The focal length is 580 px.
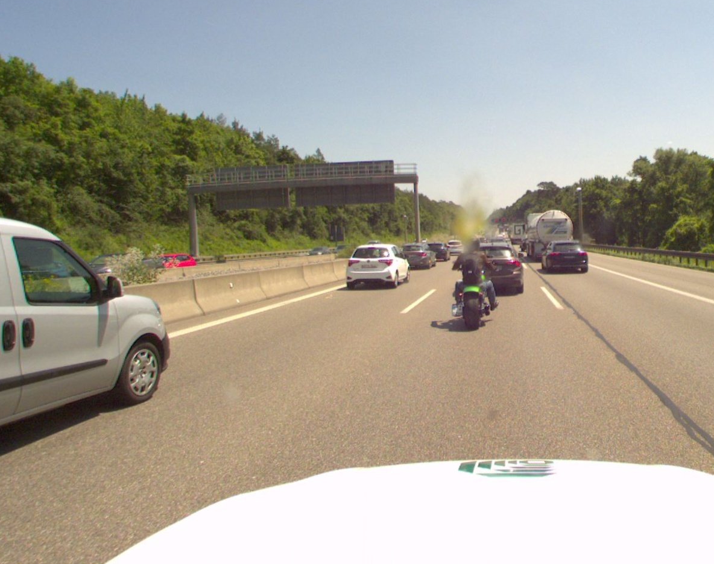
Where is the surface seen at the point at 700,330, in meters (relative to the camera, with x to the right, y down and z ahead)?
(5.64, 0.83, 8.68)

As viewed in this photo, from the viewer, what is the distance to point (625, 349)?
764cm

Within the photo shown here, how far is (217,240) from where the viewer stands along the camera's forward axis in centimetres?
7703

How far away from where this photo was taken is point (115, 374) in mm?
6169

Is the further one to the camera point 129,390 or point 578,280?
point 578,280

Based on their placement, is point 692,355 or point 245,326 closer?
point 692,355

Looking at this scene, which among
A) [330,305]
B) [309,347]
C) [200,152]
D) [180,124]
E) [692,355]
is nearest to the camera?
[692,355]

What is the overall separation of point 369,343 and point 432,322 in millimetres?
2341

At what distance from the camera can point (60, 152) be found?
54.4m

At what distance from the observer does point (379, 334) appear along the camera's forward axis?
1015 cm

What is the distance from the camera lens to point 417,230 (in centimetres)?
5456

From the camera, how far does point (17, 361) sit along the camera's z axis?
5098mm

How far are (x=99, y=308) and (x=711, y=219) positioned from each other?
56535mm

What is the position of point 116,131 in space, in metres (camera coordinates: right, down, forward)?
(-23.88, -15.79, 68.07)

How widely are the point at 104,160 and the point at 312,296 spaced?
155 ft

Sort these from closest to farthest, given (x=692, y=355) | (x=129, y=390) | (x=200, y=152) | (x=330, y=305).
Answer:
(x=129, y=390) → (x=692, y=355) → (x=330, y=305) → (x=200, y=152)

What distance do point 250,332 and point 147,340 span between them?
4425mm

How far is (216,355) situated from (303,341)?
1374 mm

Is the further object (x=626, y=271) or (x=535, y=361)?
(x=626, y=271)

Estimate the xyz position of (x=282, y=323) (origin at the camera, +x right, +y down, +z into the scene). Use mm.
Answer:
(-1287, 784, 12207)

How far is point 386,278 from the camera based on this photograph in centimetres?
1945

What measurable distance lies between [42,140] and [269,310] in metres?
46.4

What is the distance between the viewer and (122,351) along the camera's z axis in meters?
6.22
